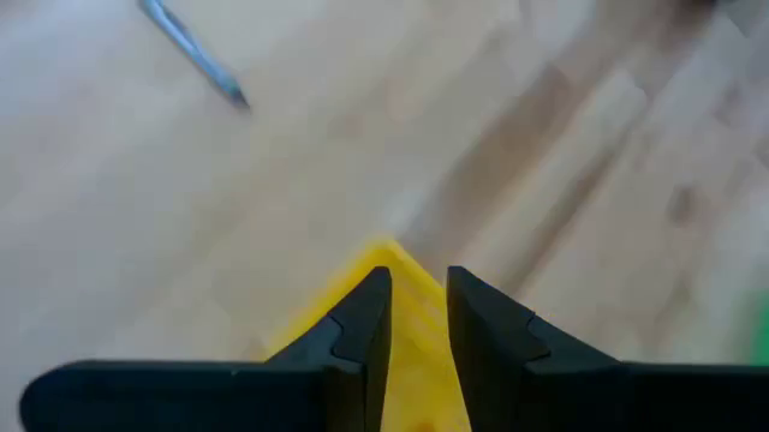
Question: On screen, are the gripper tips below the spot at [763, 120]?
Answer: yes

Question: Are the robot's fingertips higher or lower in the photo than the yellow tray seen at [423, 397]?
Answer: higher

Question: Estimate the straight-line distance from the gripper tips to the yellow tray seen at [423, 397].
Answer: 13.1cm

